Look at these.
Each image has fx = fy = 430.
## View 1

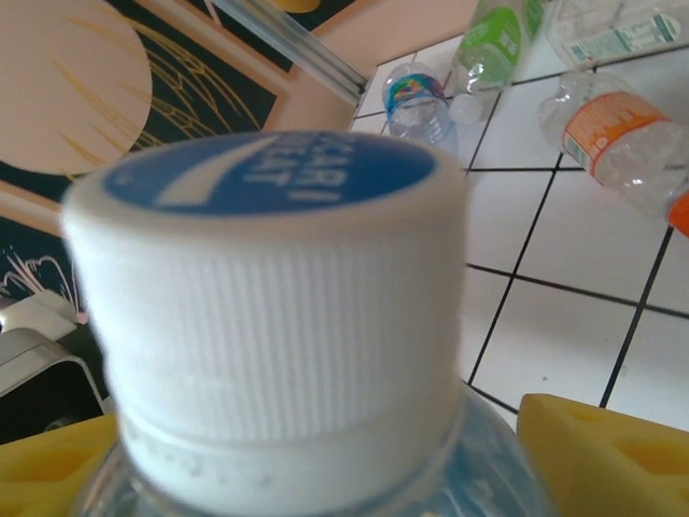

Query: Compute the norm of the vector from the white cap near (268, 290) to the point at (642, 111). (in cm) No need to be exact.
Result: 32
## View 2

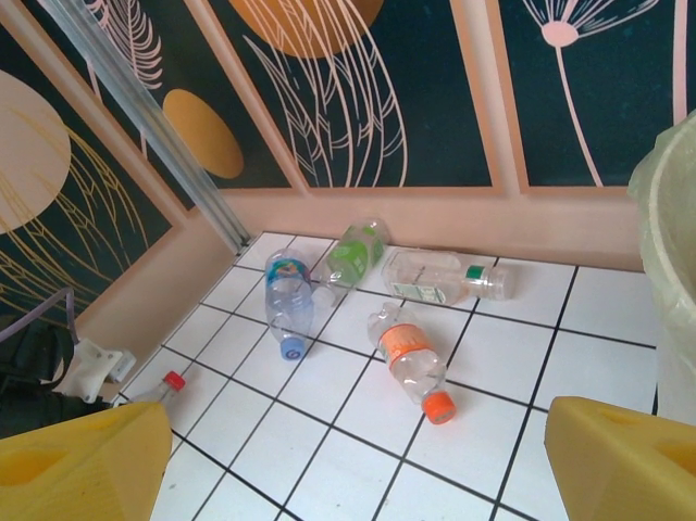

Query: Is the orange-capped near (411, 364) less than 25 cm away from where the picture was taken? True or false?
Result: False
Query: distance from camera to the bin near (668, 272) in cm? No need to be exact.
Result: 15
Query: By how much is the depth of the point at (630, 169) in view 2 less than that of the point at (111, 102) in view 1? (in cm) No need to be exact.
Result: 18
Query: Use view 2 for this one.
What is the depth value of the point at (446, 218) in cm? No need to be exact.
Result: 60
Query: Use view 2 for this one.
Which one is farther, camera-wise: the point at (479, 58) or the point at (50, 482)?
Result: point at (479, 58)
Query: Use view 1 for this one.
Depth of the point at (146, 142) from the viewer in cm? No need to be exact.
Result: 64
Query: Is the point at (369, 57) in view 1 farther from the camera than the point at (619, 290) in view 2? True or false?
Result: True
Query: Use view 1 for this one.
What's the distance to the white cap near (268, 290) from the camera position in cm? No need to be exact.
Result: 5
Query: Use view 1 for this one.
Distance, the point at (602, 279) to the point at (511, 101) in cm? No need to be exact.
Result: 22
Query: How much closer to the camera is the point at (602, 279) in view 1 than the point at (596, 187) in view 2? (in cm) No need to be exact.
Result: 15
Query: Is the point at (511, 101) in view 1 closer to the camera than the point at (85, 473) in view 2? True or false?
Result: False
